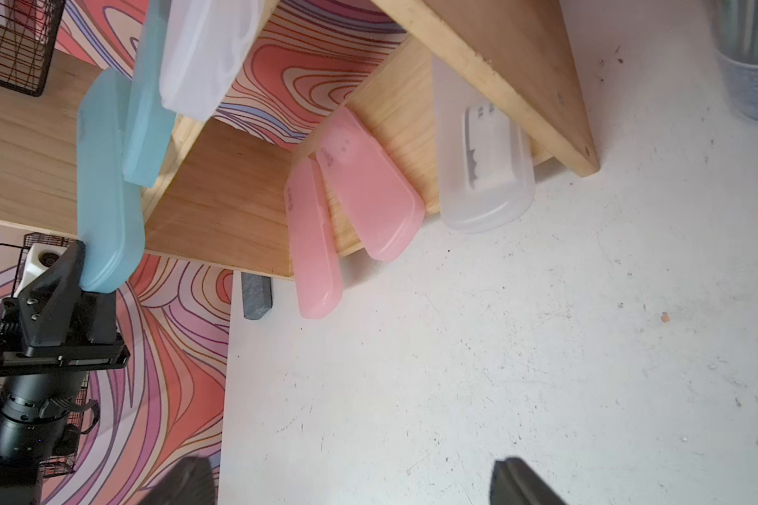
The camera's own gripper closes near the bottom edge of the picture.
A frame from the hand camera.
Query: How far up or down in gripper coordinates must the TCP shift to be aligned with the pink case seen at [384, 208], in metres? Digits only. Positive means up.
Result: -0.028
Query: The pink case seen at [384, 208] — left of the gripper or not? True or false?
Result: false
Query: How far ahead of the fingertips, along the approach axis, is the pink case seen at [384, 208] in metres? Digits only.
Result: 0.303
